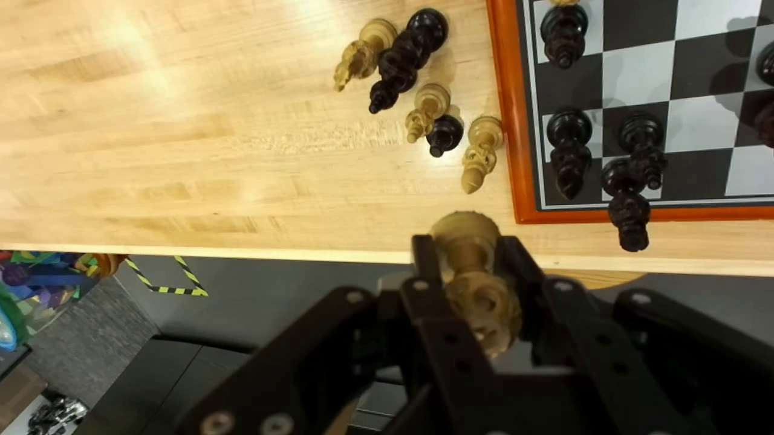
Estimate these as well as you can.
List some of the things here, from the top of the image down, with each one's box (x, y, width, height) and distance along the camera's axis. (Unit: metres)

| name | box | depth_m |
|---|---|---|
| chess board | [489, 0, 285, 223] | 0.277 |
| black chess piece | [541, 5, 47, 64] | 0.253 |
| black chess piece | [369, 8, 79, 106] | 0.313 |
| black chess piece | [547, 109, 46, 91] | 0.312 |
| black chess piece | [618, 113, 50, 77] | 0.299 |
| black chess piece | [427, 114, 37, 44] | 0.361 |
| black chess piece | [602, 158, 49, 94] | 0.289 |

